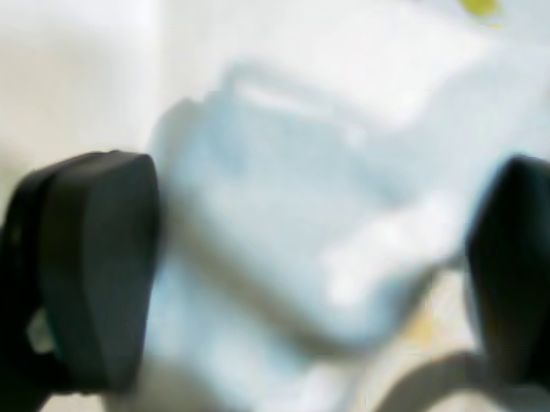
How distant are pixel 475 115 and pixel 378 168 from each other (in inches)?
0.84

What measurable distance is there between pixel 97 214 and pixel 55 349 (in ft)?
0.07

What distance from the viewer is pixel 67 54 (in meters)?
0.14

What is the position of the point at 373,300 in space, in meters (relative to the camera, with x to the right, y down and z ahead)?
(0.021, 0.020, 0.120)

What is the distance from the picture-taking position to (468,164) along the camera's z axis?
0.353 feet

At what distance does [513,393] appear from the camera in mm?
112

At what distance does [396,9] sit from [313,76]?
2.1 centimetres

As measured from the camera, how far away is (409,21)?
0.11 m

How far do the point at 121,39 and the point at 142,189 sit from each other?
0.177 feet

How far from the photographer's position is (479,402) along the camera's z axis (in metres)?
0.12

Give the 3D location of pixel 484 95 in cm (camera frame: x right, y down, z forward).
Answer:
(3.9, -2.1, 10.4)

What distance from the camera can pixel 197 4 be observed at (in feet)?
0.42

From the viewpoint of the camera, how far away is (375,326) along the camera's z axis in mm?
121

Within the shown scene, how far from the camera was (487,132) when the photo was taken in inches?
4.14

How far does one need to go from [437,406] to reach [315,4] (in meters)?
0.09

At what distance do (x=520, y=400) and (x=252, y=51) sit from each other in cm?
9.1

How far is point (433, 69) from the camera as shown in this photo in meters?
0.11

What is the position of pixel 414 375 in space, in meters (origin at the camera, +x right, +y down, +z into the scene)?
(0.030, 0.036, 0.120)
